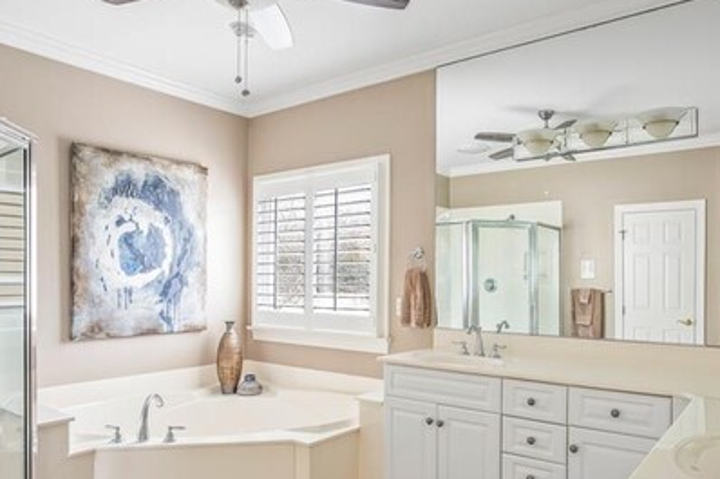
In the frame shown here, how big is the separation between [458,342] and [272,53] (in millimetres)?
2012

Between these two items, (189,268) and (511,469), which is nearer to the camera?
(511,469)

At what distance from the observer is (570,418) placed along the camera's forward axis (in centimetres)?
204

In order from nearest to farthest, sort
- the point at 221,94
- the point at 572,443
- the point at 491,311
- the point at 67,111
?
the point at 572,443 < the point at 491,311 < the point at 67,111 < the point at 221,94

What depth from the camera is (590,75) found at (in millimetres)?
2534

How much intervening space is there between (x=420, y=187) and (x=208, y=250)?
1666 millimetres

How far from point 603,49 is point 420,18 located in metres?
0.92

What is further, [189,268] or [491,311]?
[189,268]

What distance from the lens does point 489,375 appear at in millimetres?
2306

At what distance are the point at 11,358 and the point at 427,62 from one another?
258 cm

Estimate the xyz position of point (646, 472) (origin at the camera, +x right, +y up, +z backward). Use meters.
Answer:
(0.65, -0.53, -1.06)

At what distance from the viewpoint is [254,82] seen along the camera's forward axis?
3719mm

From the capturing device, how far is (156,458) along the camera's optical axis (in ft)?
8.55

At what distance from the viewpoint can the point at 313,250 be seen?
12.1 ft

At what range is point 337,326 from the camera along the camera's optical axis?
3.49m

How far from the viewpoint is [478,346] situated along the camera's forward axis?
2.76 metres

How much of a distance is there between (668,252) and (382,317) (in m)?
1.69

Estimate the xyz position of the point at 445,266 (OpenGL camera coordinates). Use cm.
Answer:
(51, -16, -301)

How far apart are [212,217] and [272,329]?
0.92 m

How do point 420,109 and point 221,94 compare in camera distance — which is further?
point 221,94

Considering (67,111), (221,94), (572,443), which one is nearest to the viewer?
(572,443)

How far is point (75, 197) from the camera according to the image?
3.29m

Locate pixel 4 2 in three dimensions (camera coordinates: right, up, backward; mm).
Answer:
(-1685, 1122, -2846)
